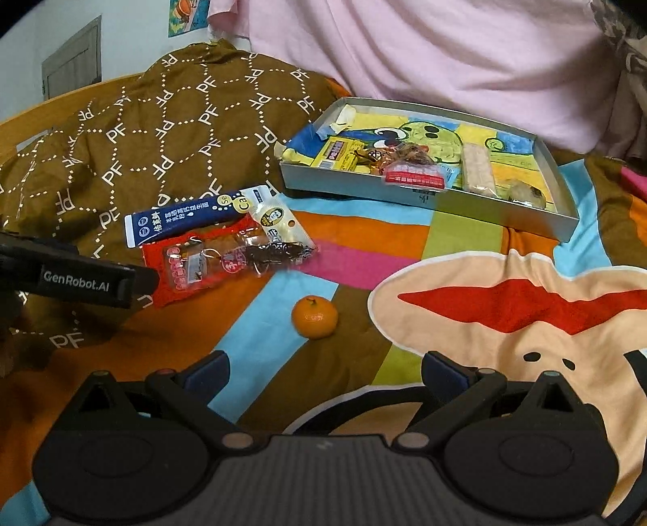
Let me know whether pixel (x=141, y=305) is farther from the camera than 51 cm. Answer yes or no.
no
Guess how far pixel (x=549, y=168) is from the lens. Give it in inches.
12.7 in
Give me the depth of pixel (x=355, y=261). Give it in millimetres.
286 mm
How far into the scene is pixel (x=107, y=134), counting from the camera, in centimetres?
30.8 cm
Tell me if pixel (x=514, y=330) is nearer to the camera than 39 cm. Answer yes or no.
yes
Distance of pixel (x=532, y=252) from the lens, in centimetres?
25.2 cm
